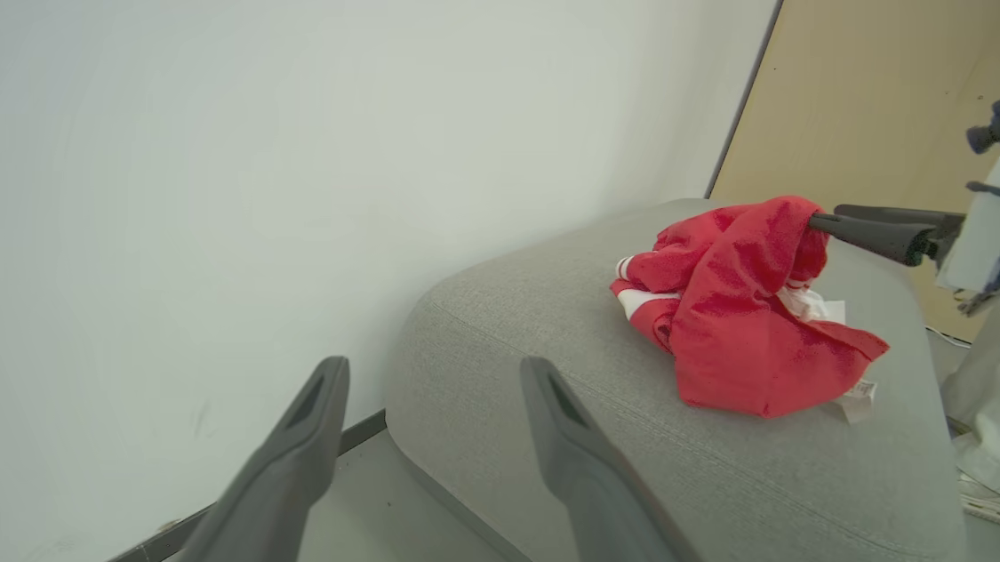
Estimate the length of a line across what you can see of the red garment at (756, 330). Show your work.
Actual size ≈ 17.3 cm
Edge pixels: (699, 215), (796, 410)
Size in the image = sqrt((796 - 699)^2 + (410 - 215)^2) = 218 px
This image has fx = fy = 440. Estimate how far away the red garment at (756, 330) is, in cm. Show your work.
Distance = focal length * actual size / size in the image = 440 * 17.3 / 218 = 34.9 cm
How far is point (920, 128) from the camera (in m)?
1.17
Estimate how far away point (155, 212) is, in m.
0.36
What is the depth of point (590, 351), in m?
0.41
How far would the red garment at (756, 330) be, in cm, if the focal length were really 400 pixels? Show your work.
Distance = focal length * actual size / size in the image = 400 * 17.3 / 218 = 31.7 cm
